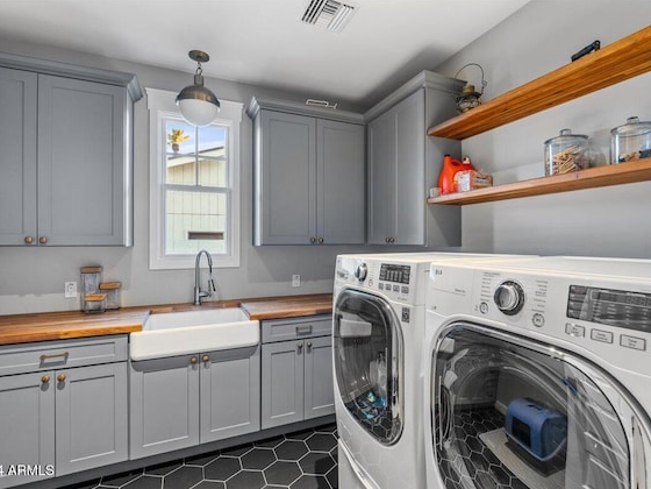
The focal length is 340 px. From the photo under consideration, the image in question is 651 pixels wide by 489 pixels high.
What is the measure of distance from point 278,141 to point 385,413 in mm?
2159

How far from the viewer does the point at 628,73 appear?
4.60 ft

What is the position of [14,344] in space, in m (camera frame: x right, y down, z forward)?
(-1.61, 0.52, 1.86)

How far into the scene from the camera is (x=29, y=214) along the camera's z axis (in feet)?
7.09

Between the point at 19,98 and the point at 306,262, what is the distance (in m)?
2.21

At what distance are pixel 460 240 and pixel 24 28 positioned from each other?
3.17 meters

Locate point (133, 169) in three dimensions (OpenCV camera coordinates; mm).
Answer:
(-1440, -564, 2655)

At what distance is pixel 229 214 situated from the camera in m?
2.96

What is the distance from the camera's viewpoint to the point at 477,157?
7.49 ft

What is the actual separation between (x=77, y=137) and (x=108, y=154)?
0.18 metres

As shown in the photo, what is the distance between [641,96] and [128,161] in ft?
9.43

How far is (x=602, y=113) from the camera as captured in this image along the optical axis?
1.53 m

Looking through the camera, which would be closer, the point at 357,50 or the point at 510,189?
the point at 510,189

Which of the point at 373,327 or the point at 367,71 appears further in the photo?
the point at 367,71

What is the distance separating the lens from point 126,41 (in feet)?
7.87

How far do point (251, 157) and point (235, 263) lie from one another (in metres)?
0.92

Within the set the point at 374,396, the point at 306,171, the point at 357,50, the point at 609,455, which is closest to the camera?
the point at 609,455

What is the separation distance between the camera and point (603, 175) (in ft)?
4.31

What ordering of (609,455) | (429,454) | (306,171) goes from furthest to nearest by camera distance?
(306,171)
(429,454)
(609,455)

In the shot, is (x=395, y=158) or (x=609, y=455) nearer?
(x=609, y=455)

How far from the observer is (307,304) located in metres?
2.66

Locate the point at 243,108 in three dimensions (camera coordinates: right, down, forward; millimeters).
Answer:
(-695, -1159, 2976)

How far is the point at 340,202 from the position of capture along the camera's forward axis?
2.98 m
